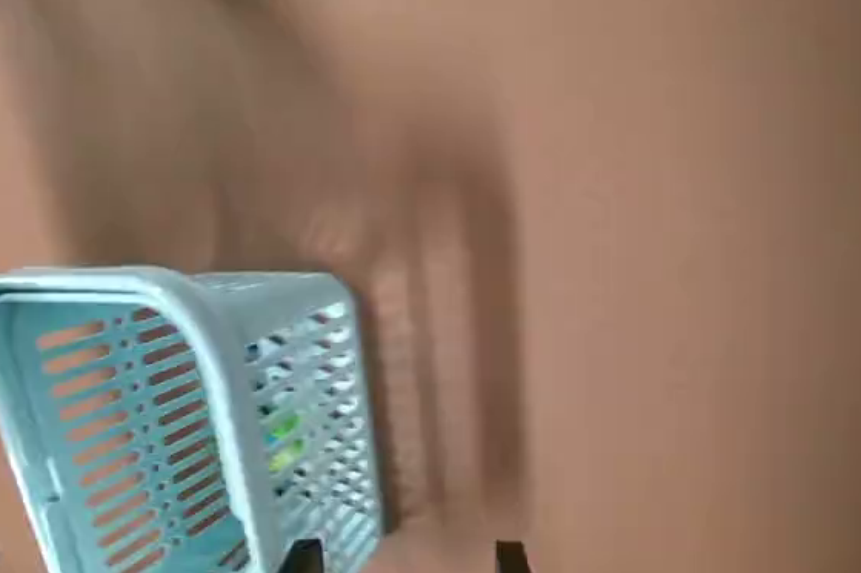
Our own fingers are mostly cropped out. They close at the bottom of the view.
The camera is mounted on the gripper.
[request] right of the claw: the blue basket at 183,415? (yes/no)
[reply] No
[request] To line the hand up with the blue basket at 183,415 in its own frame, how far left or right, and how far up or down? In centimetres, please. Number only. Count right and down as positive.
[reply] -22.7, 4.2
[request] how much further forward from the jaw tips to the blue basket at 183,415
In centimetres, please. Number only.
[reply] 37.7
